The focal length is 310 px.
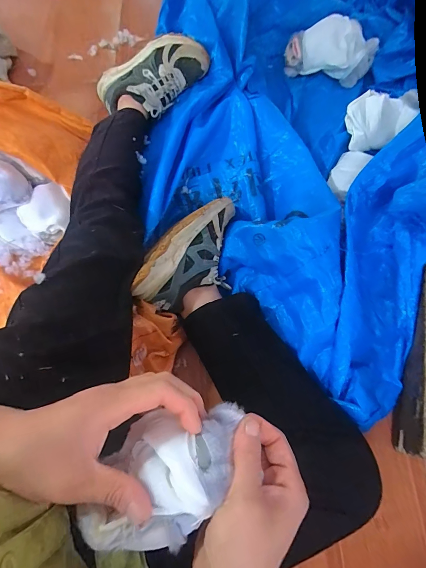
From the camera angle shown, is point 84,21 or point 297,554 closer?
point 297,554

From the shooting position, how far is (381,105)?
0.63 m

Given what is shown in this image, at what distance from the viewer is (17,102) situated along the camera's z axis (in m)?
0.64

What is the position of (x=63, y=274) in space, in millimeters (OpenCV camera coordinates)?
(-231, -14, 479)

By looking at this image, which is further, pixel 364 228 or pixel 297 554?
pixel 364 228

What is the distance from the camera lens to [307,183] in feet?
1.99

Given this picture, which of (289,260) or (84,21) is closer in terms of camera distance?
(289,260)

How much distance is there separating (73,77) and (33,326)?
816mm

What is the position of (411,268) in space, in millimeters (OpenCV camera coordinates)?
(332, -26, 517)

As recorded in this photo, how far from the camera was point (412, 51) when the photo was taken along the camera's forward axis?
0.72 m

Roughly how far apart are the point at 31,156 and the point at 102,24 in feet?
2.17

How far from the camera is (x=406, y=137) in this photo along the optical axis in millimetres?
547

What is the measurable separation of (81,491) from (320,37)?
38.68 inches

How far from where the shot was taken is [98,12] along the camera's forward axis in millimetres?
968

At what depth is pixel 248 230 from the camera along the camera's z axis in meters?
0.57

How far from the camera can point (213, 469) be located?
22.2 centimetres

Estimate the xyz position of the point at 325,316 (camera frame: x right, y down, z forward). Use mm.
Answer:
(190, 56, 523)

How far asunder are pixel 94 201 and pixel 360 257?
0.50 metres

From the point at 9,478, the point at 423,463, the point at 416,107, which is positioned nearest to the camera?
the point at 9,478

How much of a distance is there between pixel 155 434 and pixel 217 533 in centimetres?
8.1

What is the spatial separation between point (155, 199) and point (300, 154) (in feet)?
1.04

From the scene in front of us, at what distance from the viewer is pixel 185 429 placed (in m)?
0.24

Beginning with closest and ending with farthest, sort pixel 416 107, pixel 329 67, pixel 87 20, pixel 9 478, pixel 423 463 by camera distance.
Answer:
pixel 9 478
pixel 423 463
pixel 416 107
pixel 329 67
pixel 87 20
